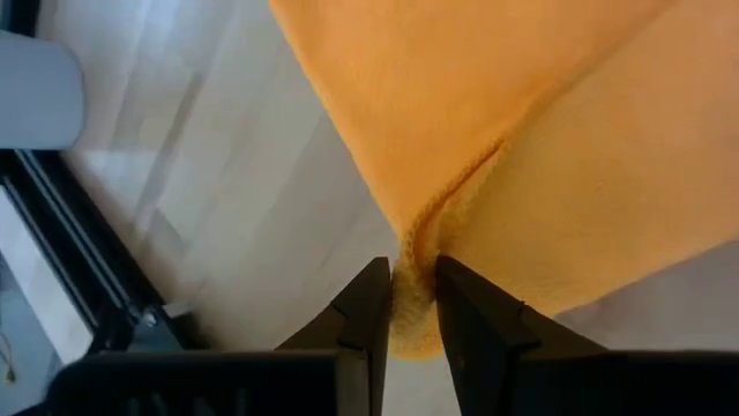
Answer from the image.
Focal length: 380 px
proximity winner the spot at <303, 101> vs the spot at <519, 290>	the spot at <519, 290>
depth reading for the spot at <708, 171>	12.1 centimeters
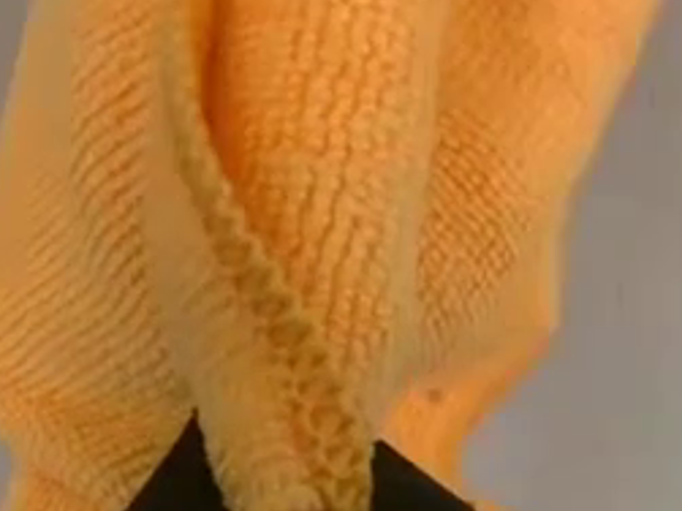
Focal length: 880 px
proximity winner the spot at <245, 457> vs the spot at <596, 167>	the spot at <245, 457>
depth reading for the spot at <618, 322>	23.2 centimeters
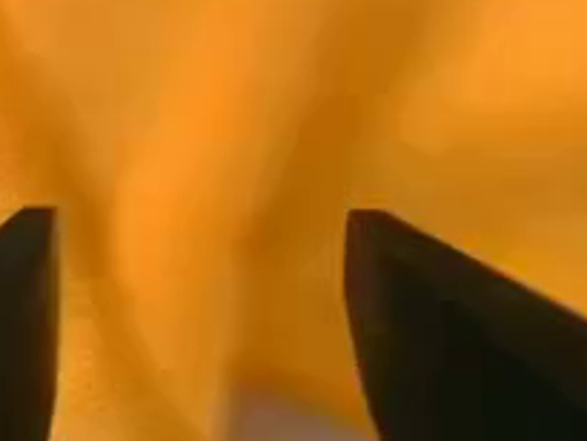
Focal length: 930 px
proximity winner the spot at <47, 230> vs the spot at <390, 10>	the spot at <47, 230>
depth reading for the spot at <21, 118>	15.8 centimeters
